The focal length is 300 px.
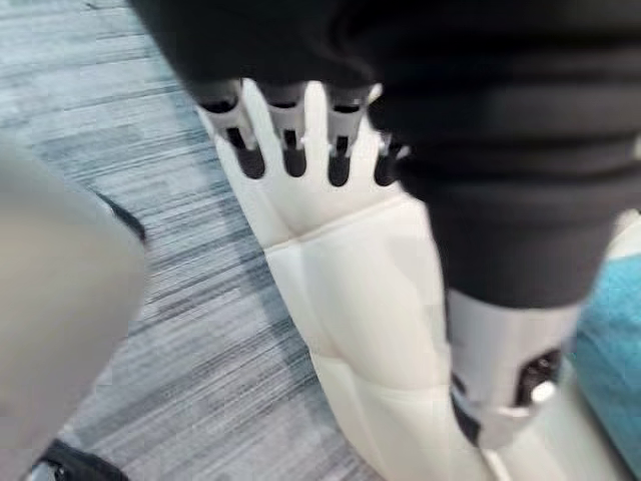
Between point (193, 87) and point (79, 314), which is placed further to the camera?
point (79, 314)

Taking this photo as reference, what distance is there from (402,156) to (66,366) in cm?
21.3

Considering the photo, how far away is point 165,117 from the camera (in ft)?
1.760

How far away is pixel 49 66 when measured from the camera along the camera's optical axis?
475 mm

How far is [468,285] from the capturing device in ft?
0.187

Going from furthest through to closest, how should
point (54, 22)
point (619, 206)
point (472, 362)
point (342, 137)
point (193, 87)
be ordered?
point (54, 22) → point (342, 137) → point (193, 87) → point (472, 362) → point (619, 206)

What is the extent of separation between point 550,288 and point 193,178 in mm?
589

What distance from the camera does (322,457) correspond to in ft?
1.958

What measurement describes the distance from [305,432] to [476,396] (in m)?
0.617

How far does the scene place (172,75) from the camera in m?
0.548

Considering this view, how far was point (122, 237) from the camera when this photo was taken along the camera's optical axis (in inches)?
7.20

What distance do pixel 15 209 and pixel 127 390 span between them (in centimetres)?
46.3

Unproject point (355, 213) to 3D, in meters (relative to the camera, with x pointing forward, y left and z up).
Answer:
(0.278, -0.024, 0.033)

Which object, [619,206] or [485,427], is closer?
[619,206]

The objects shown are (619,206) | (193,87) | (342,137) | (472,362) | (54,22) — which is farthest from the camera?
(54,22)

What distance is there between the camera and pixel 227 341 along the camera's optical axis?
0.550m

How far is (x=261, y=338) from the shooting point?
57.3 cm

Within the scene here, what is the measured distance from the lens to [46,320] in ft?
0.490

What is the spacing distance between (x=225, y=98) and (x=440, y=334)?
0.245 m

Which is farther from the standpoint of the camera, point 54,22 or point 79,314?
point 54,22

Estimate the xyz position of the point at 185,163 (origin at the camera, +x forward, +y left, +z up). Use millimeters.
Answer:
(544, 256, 155)

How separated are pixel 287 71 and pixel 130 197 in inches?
21.49

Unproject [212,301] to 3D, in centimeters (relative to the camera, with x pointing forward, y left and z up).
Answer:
(54.5, 20.8, -9.2)
